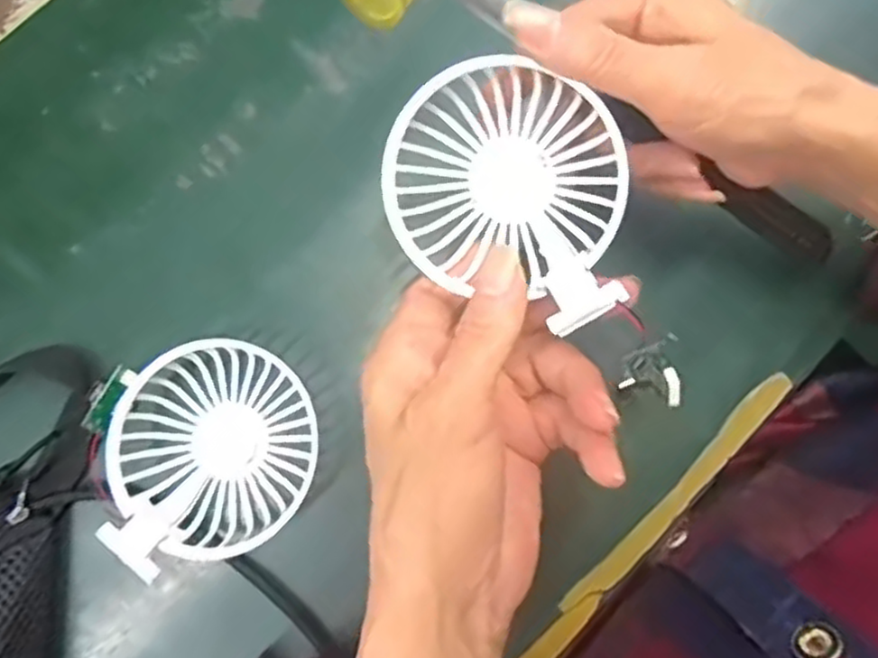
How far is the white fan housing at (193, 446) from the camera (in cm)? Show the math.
Edge pixels: (203, 339), (203, 564)
Physical span ≈ 10.2 cm
Span in pixels = 564 - 339 = 225 px
Focal length ≈ 720 px
Depth = focal length * physical span / span in pixels = 720 * 10.2 / 225 = 32.6 cm
